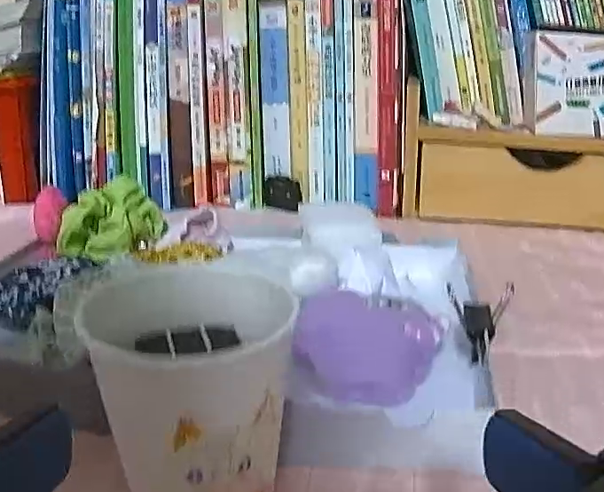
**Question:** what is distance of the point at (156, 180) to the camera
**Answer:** About 66 cm.

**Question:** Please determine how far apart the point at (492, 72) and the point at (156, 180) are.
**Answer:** Somewhere around 35 cm.

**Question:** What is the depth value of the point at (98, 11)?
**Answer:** Its depth is about 59 cm.

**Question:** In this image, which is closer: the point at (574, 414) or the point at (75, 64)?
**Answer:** Going with the point at (574, 414).

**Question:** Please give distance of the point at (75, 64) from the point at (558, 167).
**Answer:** ~47 cm

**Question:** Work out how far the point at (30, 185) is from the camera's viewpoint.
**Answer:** It's 63 cm away.

